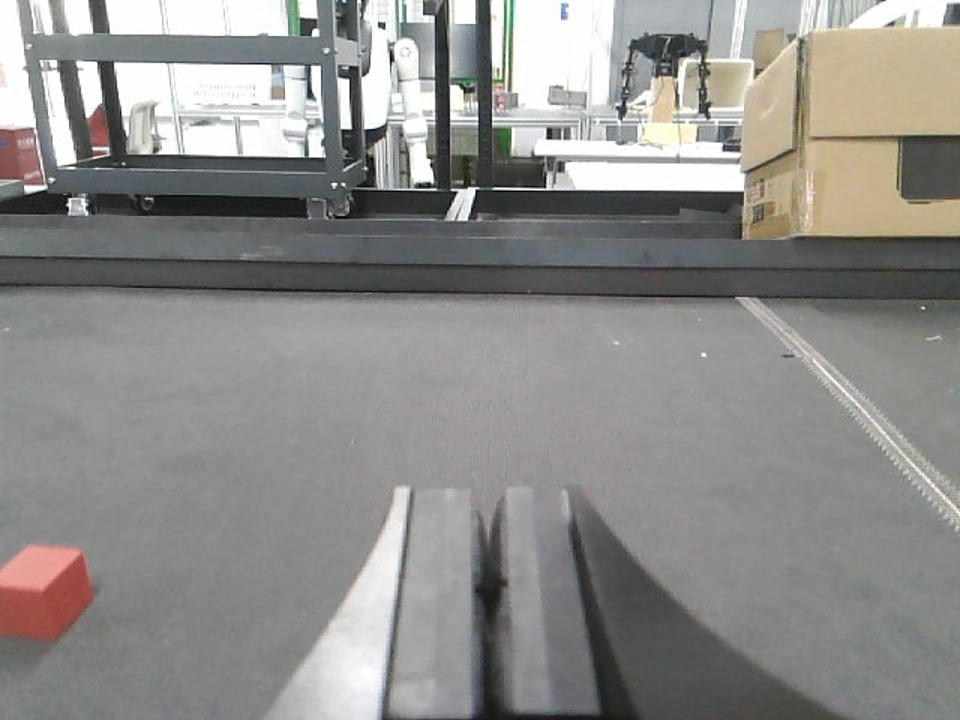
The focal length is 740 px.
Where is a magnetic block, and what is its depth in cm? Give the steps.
Pixel: (45, 584)
Edges: (46, 546), (46, 639)
Size in pixels = 639 - 546 = 93 px
Physical size ~ 5.1 cm
Distance from the camera = focal length * physical size / size in pixels = 740 * 5.1 / 93 = 40.6 cm
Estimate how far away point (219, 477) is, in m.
0.562
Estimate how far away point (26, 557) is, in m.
0.420
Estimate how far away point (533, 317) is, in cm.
91.5
